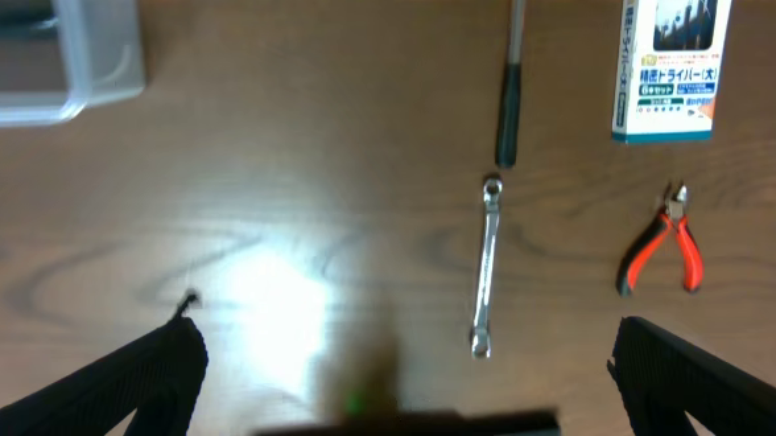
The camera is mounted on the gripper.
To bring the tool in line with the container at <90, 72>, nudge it left.
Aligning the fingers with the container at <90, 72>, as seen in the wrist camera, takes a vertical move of 3.8 cm up.
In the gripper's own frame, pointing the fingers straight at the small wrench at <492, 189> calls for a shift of 7.1 cm to the right and 7.2 cm down.
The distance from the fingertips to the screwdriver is 27.6 cm.
